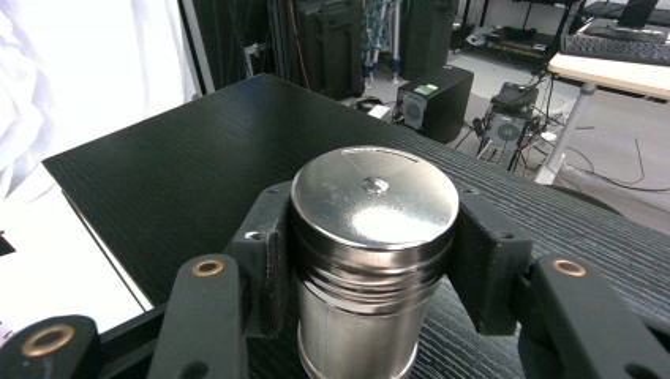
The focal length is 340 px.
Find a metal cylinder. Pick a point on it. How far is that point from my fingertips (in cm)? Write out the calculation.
Where the fingertips would meet: pixel (361, 214), depth ≈ 11.2 cm
Metal cylinder: pixel (375, 199), depth ≈ 7.6 cm
Ahead = object depth - fingertip depth = 7.6 - 11.2 = -3.6 cm
Right of the fingertips ≈ 0.0 cm
Down from the fingertips ≈ -0.6 cm
Total distance = √(ahead² + right² + down²) = √((-3.6)² + 0.0² + (-0.6)²) = 3.6 cm
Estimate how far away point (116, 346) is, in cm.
6.1
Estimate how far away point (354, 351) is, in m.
0.08
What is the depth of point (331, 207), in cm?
7.4
